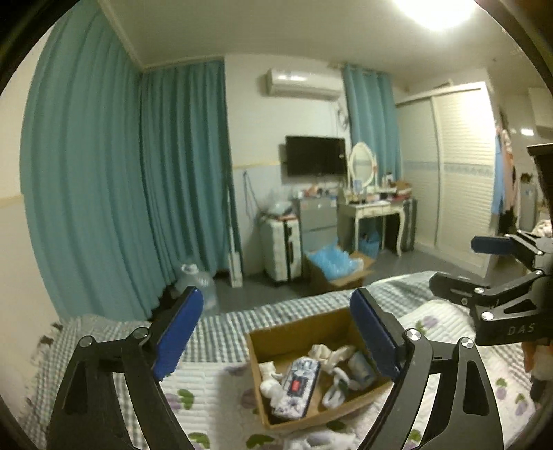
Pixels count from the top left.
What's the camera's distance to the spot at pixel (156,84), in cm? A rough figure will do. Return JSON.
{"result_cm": 156}

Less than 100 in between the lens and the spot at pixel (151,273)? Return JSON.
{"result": true}

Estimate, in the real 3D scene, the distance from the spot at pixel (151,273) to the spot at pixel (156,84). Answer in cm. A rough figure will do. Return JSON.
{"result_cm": 192}

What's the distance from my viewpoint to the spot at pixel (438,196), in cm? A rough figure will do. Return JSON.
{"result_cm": 199}

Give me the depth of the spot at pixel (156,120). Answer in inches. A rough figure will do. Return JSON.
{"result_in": 67}

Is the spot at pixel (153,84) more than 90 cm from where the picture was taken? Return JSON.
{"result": true}

